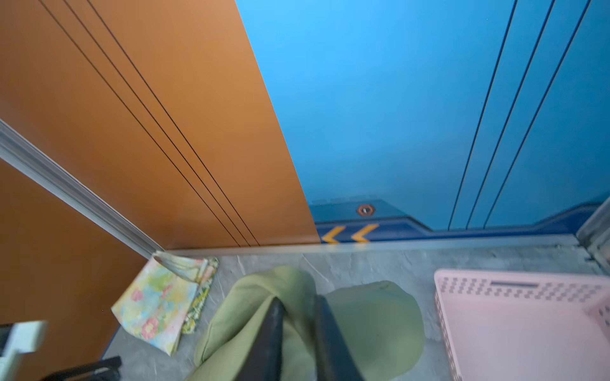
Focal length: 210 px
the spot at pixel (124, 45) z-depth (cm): 33.0
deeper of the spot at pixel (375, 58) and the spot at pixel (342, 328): spot at pixel (375, 58)
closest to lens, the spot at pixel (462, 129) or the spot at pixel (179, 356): spot at pixel (462, 129)
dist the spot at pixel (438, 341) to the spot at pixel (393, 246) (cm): 19.8
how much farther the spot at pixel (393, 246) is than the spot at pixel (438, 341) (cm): 15.1
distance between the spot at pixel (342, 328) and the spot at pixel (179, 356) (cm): 61.6
